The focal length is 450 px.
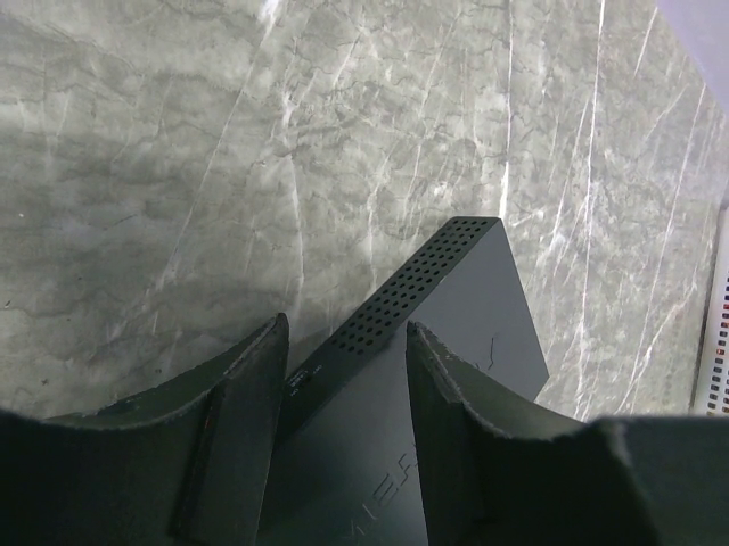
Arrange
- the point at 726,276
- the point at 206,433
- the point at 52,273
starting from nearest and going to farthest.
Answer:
the point at 206,433, the point at 52,273, the point at 726,276

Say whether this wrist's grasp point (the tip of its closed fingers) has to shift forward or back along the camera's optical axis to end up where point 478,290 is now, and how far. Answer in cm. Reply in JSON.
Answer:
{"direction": "forward", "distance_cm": 3.7}

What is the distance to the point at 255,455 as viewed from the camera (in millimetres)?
110

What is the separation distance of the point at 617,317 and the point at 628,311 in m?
0.021

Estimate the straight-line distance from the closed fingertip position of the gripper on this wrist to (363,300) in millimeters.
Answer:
29

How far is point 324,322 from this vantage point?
0.543 feet

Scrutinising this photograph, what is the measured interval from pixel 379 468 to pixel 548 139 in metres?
0.203

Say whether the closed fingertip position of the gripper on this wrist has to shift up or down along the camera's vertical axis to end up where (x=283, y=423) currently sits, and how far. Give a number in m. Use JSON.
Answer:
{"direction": "down", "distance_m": 0.028}

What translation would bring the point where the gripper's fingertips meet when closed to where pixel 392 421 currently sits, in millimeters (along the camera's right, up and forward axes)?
(16, -34, 9)

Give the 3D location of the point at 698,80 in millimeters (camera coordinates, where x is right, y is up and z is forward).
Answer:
(317, 185, 417)

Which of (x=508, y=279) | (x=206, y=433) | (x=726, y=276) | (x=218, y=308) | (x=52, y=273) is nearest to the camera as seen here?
(x=206, y=433)

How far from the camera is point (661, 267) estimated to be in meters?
0.407

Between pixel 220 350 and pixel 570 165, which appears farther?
pixel 570 165

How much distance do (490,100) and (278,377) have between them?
0.166 meters

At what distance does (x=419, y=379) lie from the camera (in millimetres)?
117

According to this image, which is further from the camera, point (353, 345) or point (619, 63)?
point (619, 63)

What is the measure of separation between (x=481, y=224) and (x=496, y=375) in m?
0.068

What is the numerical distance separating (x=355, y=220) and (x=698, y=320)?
527 millimetres

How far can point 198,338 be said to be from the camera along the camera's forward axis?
0.136 metres

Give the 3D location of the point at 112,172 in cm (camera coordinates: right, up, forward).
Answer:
(-6.6, 2.7, 11.6)

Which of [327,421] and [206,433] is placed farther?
[327,421]

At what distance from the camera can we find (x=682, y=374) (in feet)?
1.611

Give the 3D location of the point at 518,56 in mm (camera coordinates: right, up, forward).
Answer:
(80, 113, 227)

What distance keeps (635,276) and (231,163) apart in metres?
0.351

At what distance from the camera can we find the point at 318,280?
6.37 inches

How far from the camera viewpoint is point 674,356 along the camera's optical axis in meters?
0.464

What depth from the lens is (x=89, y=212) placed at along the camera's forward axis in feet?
0.373
